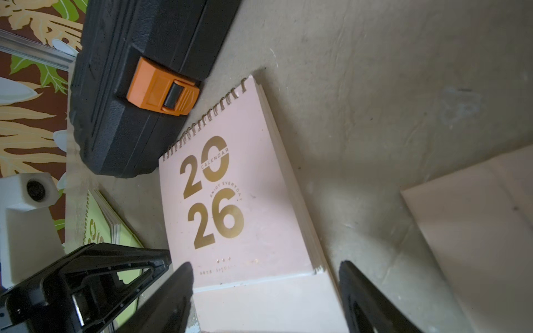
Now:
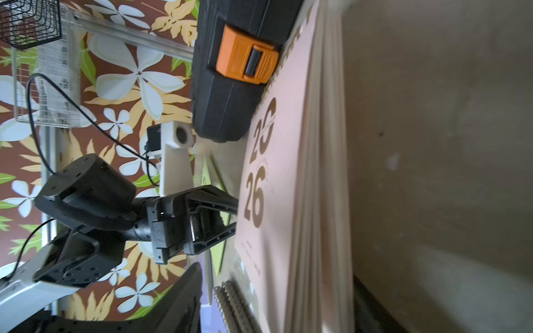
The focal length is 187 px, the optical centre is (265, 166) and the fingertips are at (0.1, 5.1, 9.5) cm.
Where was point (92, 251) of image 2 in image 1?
out of view
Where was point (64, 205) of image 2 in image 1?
out of view
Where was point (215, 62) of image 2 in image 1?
[125, 92]
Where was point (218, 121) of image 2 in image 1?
[127, 154]
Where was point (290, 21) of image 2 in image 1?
[210, 62]
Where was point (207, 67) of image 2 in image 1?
[113, 96]
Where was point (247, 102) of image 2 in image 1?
[165, 133]
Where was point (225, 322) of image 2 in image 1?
out of view
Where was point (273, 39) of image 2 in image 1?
[193, 76]
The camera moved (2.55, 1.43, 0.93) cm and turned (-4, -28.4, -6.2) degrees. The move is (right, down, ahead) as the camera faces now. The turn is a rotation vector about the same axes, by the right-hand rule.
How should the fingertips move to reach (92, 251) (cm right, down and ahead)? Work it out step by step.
Same point in image 1: out of view, so can't triangulate
Depth by eye ~ 23.6 cm
Right of the camera ~ -21.9 cm
Down from the camera ~ 10.1 cm
From the fingertips = (right, down, depth) - fingertips = (-21.9, 10.1, 23.6) - (0.1, 5.1, 9.5) = (-22.0, 5.0, 14.1) cm
Would the fingertips close on that exact spot? no
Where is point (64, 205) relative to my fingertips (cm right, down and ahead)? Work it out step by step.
Same point in image 1: out of view, so can't triangulate
Depth by eye ~ 19.7 cm
Right of the camera ~ -21.2 cm
Down from the camera ~ 3.9 cm
From the fingertips = (right, down, depth) - fingertips = (-21.2, 3.9, 19.7) - (0.1, 5.1, 9.5) = (-21.3, -1.2, 10.2) cm
Would the fingertips close on that exact spot? no
